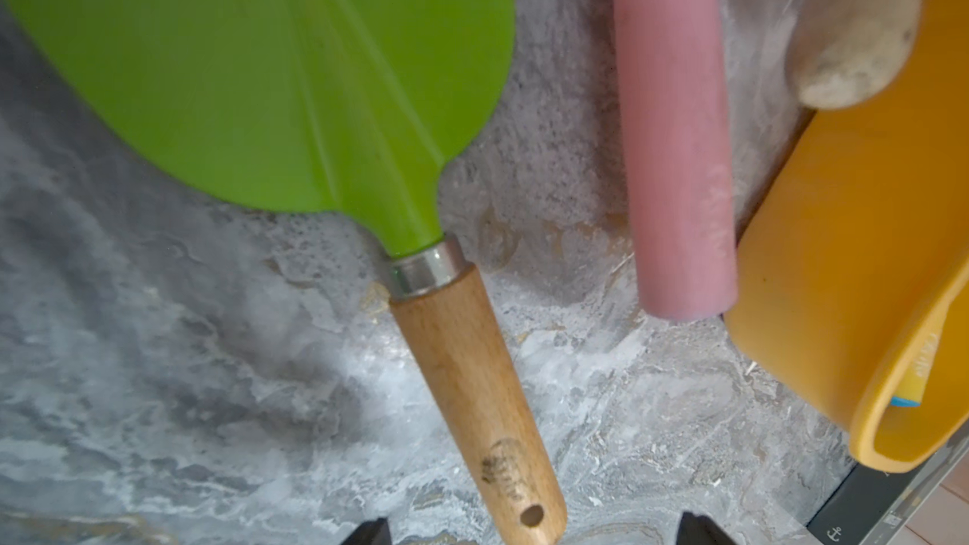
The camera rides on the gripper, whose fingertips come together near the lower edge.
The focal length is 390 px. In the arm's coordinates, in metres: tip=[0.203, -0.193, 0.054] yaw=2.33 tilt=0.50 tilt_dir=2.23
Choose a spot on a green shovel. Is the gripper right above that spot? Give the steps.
Green shovel: pixel (301, 85)
Spot straight below the gripper: (521, 509)
Gap right in the image ≈ -0.026 m
Gap up in the image ≈ 0.091 m
Image right, in the arm's axes = (cos(yaw), sin(yaw)) = (cos(2.33), sin(2.33)) = (-0.688, 0.725)
Image up, in the arm's axes = (-sin(yaw), cos(yaw)) = (-0.725, -0.688)
Move = gap right × image right + gap up × image up = -0.026 × (-0.688, 0.725) + 0.091 × (-0.725, -0.688) = (-0.048, -0.081) m
Target = tip + move = (0.203, -0.193) + (-0.048, -0.081) = (0.155, -0.274) m
Length of the move = √((-0.048)² + (-0.081)²) = 0.094 m
Lined up (within 0.02 m)? 0.094 ≥ 0.02, so no
